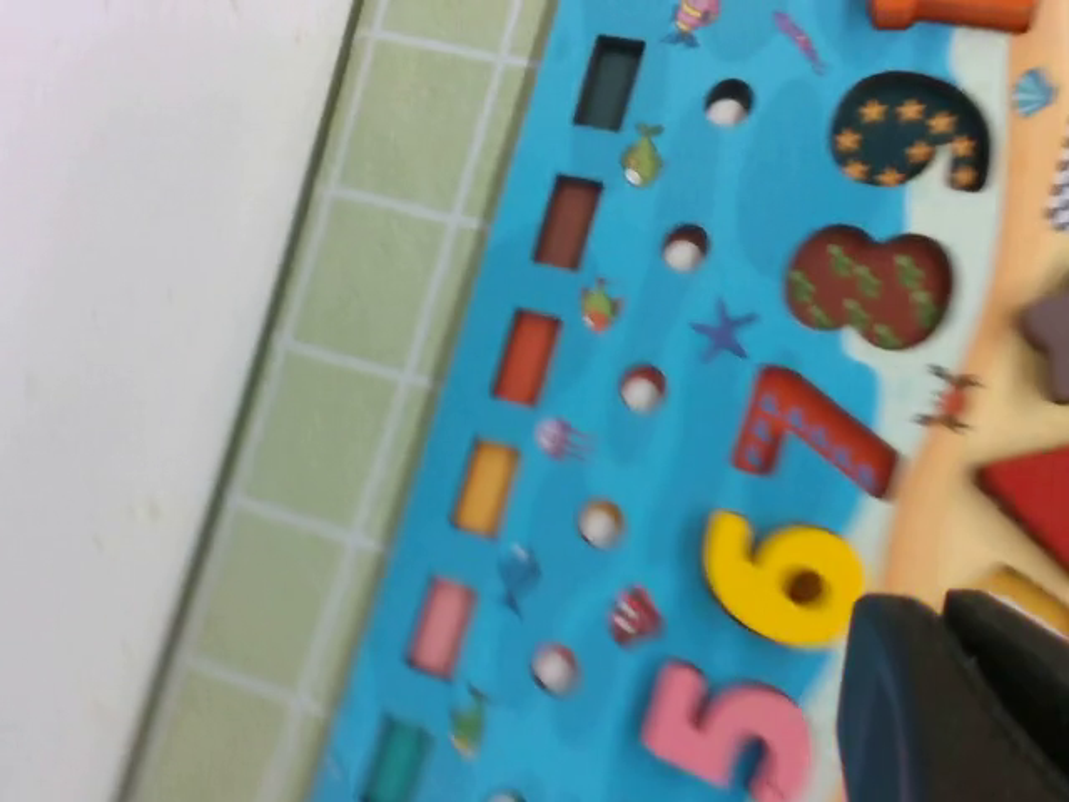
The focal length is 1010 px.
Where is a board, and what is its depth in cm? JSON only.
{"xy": [744, 259], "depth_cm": 25.2}
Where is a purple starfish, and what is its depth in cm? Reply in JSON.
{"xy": [722, 335], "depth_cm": 25.1}
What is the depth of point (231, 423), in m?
0.292
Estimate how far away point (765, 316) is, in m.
0.249
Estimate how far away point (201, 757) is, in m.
0.280
